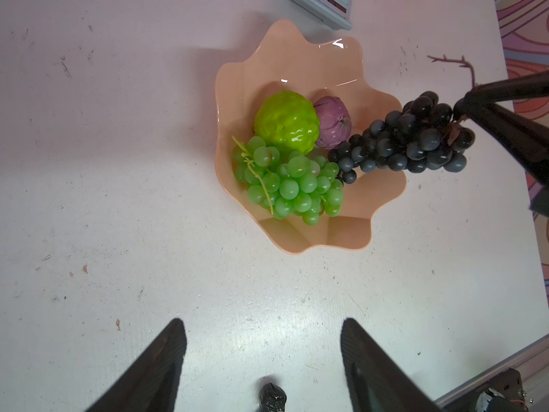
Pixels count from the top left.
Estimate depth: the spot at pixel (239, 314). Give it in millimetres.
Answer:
283
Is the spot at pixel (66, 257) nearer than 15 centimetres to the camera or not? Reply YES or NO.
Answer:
NO
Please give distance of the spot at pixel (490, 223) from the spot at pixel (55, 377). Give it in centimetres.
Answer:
69.3
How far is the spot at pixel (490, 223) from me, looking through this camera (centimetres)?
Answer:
47.1
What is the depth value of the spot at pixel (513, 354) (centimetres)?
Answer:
46.9
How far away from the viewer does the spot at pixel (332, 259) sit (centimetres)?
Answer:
33.7
